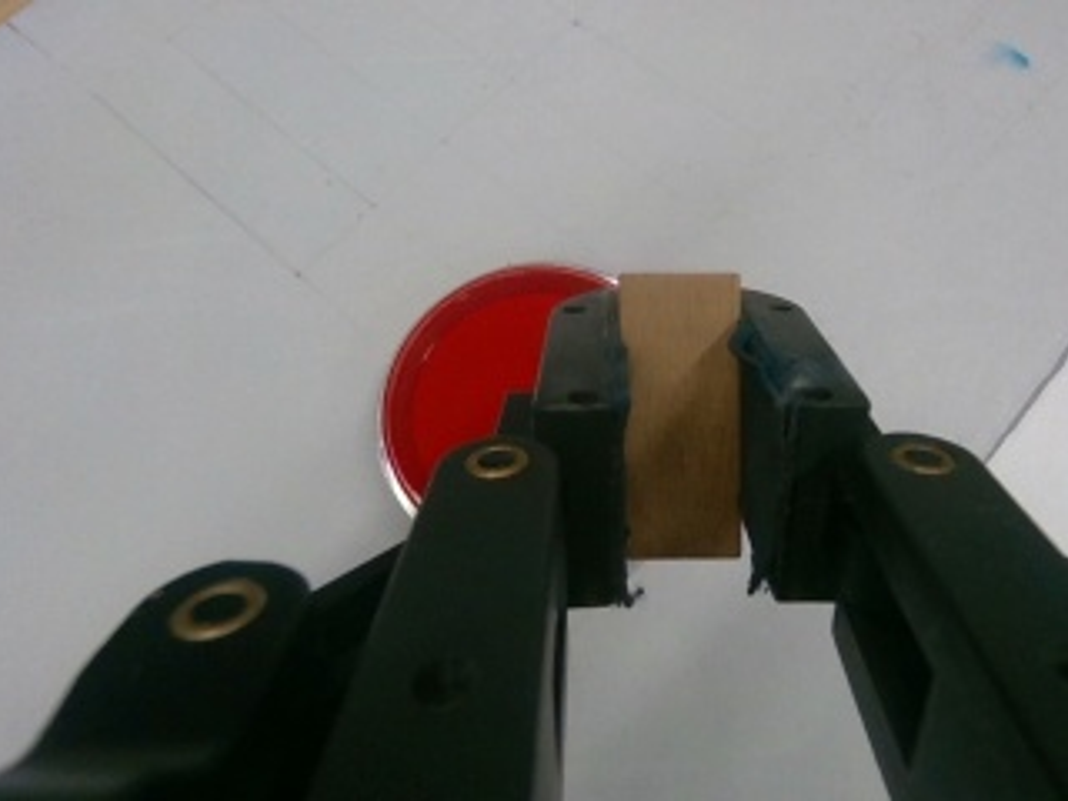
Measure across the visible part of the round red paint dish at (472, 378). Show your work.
Actual size ≈ 6.7 cm
Edges: (382, 456), (558, 264)
Apparent size = √((558 − 382)² + (456 − 264)²) = 260 px
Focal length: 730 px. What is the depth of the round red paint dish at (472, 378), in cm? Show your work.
Depth = focal length × actual size / apparent size = 730 × 6.7 / 260 = 18.8 cm
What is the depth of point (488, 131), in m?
0.224
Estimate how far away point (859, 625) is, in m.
0.080
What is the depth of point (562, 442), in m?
0.081
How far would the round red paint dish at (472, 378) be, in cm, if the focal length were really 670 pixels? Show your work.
Depth = focal length × actual size / apparent size = 670 × 6.7 / 260 = 17.3 cm
